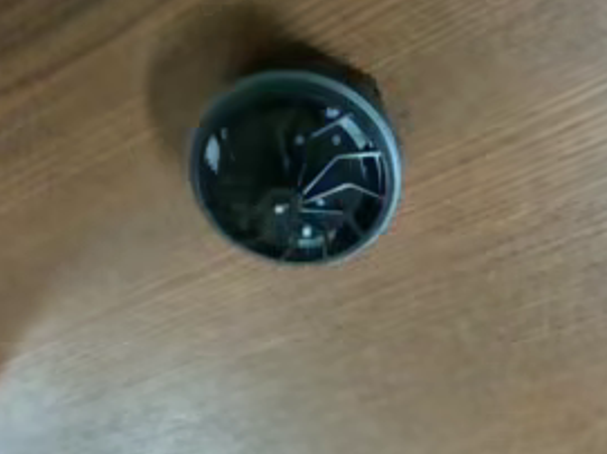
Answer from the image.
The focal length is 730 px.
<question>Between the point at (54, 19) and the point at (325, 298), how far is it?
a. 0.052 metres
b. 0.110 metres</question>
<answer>b. 0.110 metres</answer>
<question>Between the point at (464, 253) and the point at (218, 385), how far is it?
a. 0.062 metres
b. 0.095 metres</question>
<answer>b. 0.095 metres</answer>
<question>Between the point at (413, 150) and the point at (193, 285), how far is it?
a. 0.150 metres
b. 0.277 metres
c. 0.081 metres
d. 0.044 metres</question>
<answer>c. 0.081 metres</answer>
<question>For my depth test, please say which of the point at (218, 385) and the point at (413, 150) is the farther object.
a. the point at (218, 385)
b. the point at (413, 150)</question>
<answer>a. the point at (218, 385)</answer>
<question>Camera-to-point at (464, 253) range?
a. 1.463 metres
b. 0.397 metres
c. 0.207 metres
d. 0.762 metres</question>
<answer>c. 0.207 metres</answer>
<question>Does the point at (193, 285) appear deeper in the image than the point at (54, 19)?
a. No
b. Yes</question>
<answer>b. Yes</answer>
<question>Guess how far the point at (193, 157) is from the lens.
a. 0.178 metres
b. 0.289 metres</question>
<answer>a. 0.178 metres</answer>
